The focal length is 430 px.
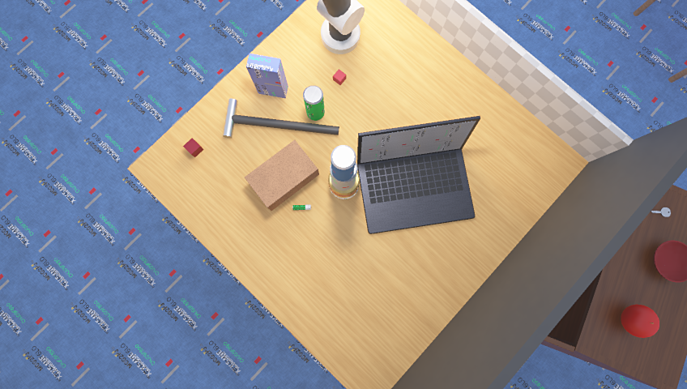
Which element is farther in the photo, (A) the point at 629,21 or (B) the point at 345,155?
(A) the point at 629,21

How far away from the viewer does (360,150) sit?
1120mm

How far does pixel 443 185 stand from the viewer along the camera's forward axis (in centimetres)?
120.2

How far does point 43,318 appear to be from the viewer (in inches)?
74.71

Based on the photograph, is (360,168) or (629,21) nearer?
(360,168)

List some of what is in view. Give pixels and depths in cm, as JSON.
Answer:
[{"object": "block", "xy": [193, 147], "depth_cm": 119.1}, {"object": "can", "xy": [313, 102], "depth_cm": 111.2}, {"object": "hammer", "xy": [270, 122], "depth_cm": 121.5}, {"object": "box", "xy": [282, 175], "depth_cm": 114.2}]

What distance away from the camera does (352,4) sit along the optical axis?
1.108 m

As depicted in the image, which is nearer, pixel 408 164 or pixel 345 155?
pixel 345 155

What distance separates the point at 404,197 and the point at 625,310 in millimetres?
638

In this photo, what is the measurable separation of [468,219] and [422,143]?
25.2 centimetres

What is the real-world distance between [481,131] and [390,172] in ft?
0.975

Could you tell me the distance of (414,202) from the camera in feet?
3.920

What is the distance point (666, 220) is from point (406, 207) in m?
0.720

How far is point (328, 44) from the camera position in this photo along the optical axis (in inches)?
49.14

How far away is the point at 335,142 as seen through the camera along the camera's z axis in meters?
1.233

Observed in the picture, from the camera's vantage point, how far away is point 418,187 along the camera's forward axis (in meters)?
1.201

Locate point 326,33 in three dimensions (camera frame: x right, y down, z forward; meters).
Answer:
(-0.049, -0.470, 1.251)

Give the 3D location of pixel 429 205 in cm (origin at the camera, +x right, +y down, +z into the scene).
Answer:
(24.0, 3.0, 119.4)
